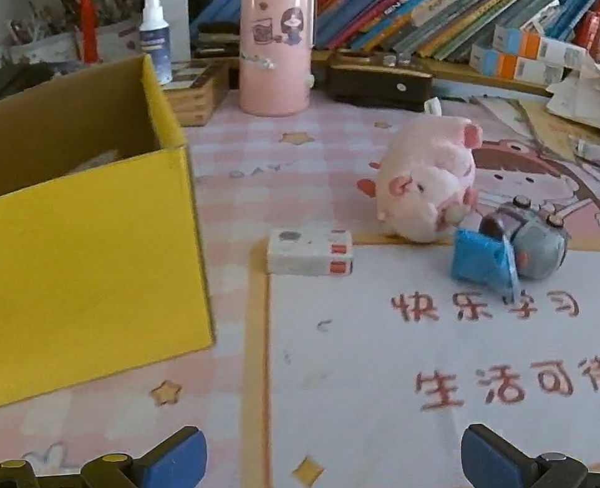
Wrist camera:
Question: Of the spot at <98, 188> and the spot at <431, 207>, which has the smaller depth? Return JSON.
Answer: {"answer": "spot at <98, 188>"}

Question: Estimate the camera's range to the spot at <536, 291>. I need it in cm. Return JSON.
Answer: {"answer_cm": 29.0}

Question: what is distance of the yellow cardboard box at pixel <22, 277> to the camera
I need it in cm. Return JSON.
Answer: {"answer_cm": 17.6}

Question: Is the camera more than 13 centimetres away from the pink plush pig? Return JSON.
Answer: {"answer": true}

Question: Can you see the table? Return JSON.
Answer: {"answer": true}

